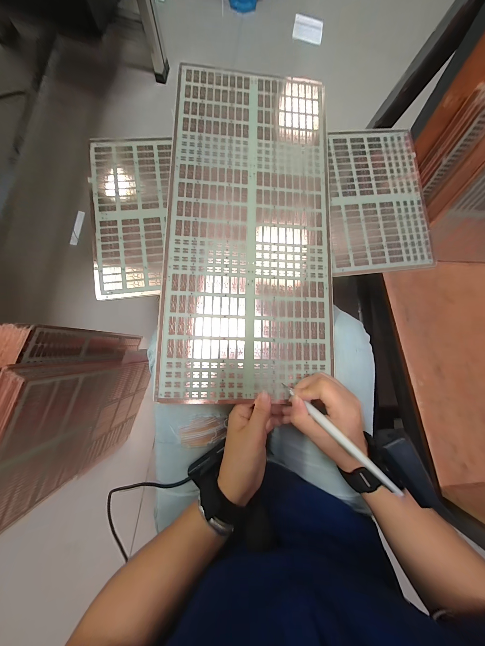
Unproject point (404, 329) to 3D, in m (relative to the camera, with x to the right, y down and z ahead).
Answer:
(0.342, 0.015, 0.458)

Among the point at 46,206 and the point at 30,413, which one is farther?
the point at 46,206

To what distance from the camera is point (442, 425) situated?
407mm

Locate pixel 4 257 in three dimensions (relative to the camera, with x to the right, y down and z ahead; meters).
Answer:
(-0.672, -0.184, 0.613)

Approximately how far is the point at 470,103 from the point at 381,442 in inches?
20.80

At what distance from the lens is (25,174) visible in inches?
25.26

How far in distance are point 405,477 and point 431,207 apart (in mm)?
483

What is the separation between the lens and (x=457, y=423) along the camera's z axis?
409mm

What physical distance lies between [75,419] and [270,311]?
41.8 centimetres

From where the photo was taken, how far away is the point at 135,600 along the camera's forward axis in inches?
8.50

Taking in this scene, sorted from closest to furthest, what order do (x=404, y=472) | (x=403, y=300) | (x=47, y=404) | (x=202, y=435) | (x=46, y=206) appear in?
(x=404, y=472) → (x=202, y=435) → (x=47, y=404) → (x=403, y=300) → (x=46, y=206)

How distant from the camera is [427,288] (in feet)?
1.676

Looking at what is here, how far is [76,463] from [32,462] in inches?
5.53

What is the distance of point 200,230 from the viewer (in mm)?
313

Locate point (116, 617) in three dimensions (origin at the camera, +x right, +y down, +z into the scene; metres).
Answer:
(-0.122, 0.285, 0.209)

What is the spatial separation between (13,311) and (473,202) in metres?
1.117

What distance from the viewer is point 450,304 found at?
0.508 m

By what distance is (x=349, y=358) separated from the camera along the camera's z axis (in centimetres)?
29.9

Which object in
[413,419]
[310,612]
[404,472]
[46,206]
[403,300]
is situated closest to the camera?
[310,612]

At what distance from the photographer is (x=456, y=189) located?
1.276 feet

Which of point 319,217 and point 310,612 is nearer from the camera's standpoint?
point 310,612

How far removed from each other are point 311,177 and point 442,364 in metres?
0.453

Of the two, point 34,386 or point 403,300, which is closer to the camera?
point 34,386
